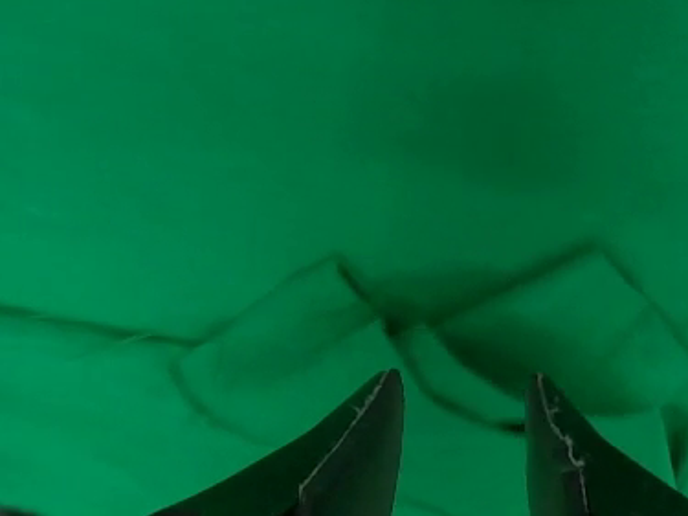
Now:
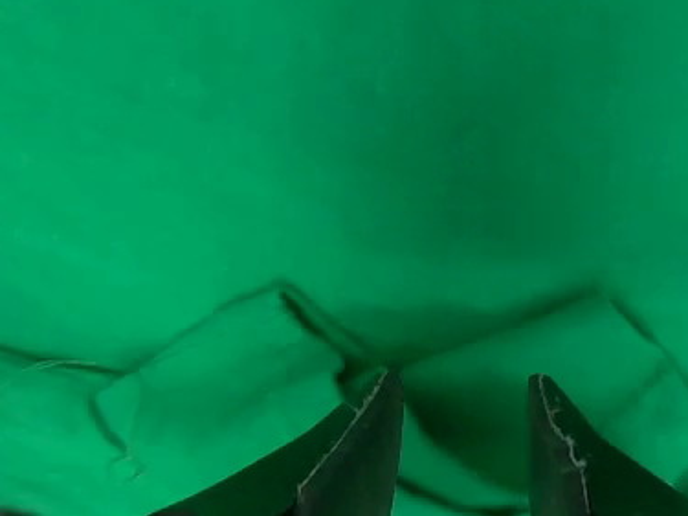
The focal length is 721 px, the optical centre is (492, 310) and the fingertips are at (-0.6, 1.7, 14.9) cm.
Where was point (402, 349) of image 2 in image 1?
[436, 306]
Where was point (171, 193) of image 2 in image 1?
[250, 183]
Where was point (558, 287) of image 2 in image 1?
[561, 246]
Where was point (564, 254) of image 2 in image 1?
[564, 217]
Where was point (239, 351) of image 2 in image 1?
[299, 316]
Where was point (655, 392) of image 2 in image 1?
[644, 333]
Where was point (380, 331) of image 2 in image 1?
[417, 292]
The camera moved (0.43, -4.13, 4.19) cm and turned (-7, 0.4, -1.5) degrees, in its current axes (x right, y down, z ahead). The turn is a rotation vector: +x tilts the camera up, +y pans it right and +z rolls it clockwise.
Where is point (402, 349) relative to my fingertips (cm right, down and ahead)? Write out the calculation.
Same point in image 1: (436, 306)
Lens distortion: small
With the camera's turn undone = (436, 306) rotated by (7, -0.4, 1.5) degrees = (432, 216)
Parallax in y = 216 - 349 = -133 px
Pixels from centre = 216 - 310 = -94 px
Depth = (focal length * move down - pixels from centre * move ahead) / parallax = (721 * (-4.13) - (-94) * 4.19) / (-133) = (-2977.73 - (-393.86)) / (-133) = -2583.87 / (-133) = 19.4 cm
Right of the camera = (x - centre x) * depth / focal length = (402 - 492) * 19.4 / 721 = -2.4 cm
Down from the camera = (y - centre y) * depth / focal length = (349 - 310) * 19.4 / 721 = 1.0 cm
Offset = (right, down, depth) - fingertips = (-2.4, 1.0, 19.4) - (-0.6, 1.7, 14.9) = (-1.8, -0.7, 4.5) cm
If I closed now, would that point be between the fingertips? no
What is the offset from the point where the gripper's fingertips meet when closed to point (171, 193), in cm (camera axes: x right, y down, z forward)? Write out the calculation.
Same point in image 1: (250, 183)
Lens distortion: small
With the camera's turn undone = (250, 183) rotated by (7, -0.4, 1.5) degrees = (242, 83)
Parallax in y = 83 - 193 = -110 px
Pixels from centre = 83 - 310 = -227 px
Depth = (focal length * move down - pixels from centre * move ahead) / parallax = (721 * (-4.13) - (-227) * 4.19) / (-110) = (-2977.73 - (-951.13)) / (-110) = -2026.6 / (-110) = 18.4 cm
Right of the camera = (x - centre x) * depth / focal length = (171 - 492) * 18.4 / 721 = -8.2 cm
Down from the camera = (y - centre y) * depth / focal length = (193 - 310) * 18.4 / 721 = -3.0 cm
Offset = (right, down, depth) - fingertips = (-8.2, -3.0, 18.4) - (-0.6, 1.7, 14.9) = (-7.6, -4.7, 3.5) cm
If I closed now, would that point be between the fingertips? no
